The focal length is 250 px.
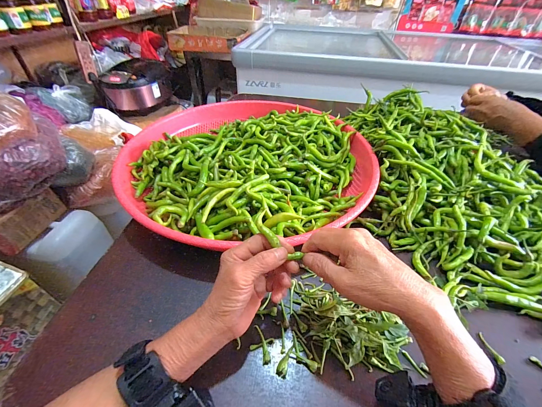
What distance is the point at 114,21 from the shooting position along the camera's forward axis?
1226 millimetres

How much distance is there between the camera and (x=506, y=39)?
1.637 m

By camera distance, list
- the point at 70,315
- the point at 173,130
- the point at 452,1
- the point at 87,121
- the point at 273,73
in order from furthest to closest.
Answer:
the point at 452,1
the point at 273,73
the point at 87,121
the point at 173,130
the point at 70,315

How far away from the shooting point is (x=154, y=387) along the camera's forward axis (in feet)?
0.717

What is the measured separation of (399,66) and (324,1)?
0.861m

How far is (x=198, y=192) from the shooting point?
16.52 inches

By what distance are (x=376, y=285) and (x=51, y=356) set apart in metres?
0.371

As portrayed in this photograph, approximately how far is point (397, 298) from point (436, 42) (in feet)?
7.336

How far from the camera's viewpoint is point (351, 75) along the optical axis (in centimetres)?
136.6

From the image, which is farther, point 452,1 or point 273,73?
point 452,1

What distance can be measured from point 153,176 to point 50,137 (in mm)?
586

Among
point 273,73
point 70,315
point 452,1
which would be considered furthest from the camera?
point 452,1

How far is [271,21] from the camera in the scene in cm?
184.9

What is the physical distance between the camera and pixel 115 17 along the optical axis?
1217 millimetres

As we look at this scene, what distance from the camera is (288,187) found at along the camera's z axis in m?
0.474

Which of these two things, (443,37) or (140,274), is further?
(443,37)

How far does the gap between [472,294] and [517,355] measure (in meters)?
0.075

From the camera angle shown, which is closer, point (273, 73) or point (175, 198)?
point (175, 198)

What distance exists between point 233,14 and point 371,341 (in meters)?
1.965

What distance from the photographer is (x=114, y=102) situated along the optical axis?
3.807 ft

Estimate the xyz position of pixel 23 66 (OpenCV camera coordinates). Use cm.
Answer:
(-121.7, -67.0, 121.8)

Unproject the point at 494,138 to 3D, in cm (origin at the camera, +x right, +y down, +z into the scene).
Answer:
(63.0, -18.3, 70.1)

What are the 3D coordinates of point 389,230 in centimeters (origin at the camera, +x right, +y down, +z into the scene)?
(20.4, 4.6, 42.8)
